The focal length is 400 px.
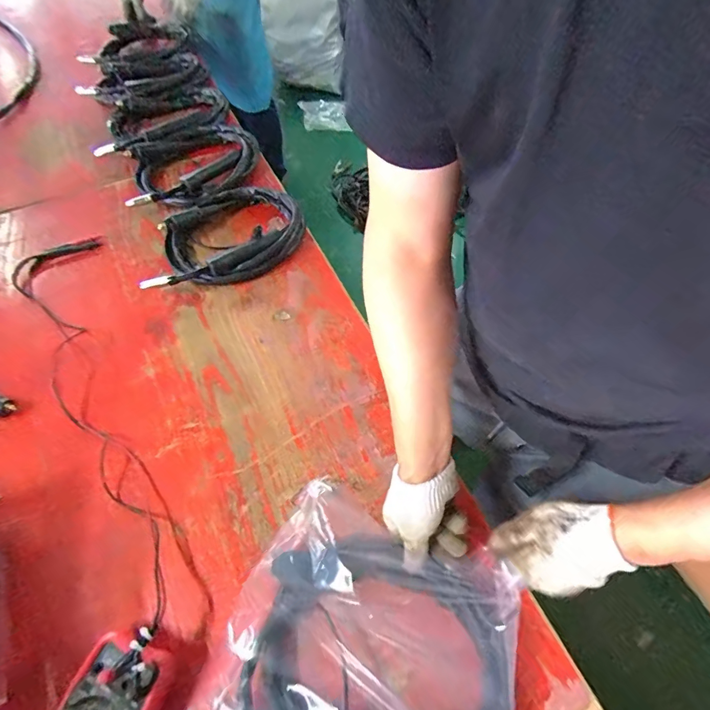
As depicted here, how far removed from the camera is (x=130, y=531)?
0.536 metres

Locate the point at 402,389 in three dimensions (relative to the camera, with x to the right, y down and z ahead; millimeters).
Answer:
(49, 36, 418)

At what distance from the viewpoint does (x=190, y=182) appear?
85.2cm

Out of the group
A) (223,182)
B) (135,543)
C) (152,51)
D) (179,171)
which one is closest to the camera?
(135,543)

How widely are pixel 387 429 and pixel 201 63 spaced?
123.0 cm

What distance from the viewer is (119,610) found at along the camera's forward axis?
0.495m

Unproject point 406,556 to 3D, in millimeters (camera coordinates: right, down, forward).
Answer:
(61, 240, 479)

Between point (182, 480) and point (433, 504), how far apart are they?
0.363m

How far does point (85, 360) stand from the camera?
0.645 m

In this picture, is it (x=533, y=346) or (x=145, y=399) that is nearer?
(x=533, y=346)

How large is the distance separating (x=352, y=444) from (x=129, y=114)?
994 mm

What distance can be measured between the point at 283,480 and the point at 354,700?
0.854 ft

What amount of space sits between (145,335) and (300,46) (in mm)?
2183

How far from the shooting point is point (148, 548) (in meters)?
0.533

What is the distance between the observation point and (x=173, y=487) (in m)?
0.573

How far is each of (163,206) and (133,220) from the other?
0.219 ft

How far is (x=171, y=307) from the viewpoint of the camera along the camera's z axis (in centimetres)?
74.3

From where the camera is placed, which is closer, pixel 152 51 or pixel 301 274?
pixel 301 274

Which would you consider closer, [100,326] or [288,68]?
[100,326]

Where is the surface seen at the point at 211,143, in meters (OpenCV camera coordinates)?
(-0.346, -0.509, 0.970)

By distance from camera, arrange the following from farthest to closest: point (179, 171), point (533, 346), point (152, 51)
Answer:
point (152, 51)
point (179, 171)
point (533, 346)

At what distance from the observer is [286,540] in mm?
500

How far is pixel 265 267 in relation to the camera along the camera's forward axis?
0.774 m
